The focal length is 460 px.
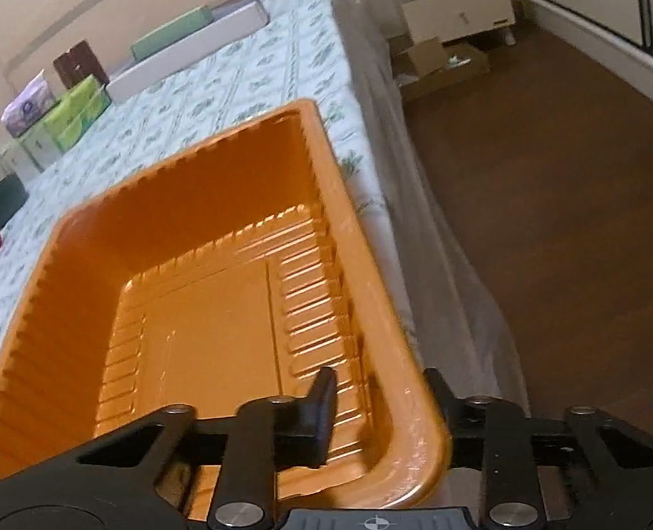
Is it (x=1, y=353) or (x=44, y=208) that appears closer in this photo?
(x=1, y=353)

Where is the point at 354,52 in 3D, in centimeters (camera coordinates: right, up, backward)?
(3.4, 29.9, -61.0)

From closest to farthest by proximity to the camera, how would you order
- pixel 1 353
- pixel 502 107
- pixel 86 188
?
pixel 1 353 → pixel 86 188 → pixel 502 107

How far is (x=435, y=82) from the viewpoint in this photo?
152.3 centimetres

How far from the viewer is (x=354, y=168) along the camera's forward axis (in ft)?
1.10

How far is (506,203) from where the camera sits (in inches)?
39.96

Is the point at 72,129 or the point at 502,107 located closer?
the point at 72,129

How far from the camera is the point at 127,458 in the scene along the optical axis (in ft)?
0.25

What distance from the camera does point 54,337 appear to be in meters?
0.26

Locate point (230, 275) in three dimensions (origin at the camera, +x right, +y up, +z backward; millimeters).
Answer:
(-64, -7, -305)

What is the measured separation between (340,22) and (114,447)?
778mm

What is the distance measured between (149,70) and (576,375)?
1.01m

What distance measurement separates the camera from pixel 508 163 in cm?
111.3

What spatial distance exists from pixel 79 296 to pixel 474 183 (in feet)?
3.28

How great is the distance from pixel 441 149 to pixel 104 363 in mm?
1158

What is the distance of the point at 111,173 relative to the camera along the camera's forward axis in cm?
60.4

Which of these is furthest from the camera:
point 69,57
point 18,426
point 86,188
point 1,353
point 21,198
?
point 69,57

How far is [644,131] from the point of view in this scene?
974 millimetres

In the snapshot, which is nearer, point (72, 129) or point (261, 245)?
point (261, 245)

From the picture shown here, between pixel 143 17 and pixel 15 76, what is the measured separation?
2.468ft

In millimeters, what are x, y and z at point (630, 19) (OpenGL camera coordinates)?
(849, 719, -995)

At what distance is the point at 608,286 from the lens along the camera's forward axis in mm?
755

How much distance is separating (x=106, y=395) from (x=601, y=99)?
139.5cm
